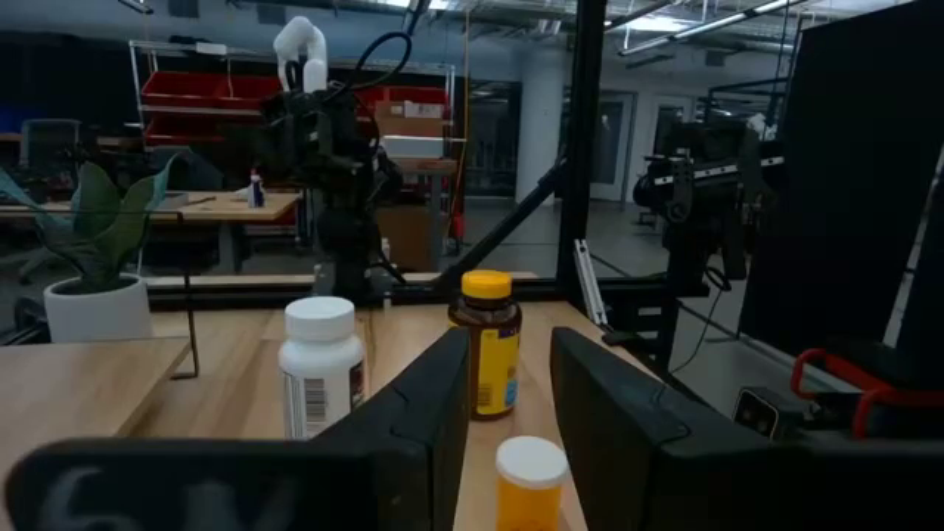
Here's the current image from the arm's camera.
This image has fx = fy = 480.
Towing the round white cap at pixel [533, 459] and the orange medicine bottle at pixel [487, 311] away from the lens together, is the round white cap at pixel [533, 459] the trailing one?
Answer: Yes
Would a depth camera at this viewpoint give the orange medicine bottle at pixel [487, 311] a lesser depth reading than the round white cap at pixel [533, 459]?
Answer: No
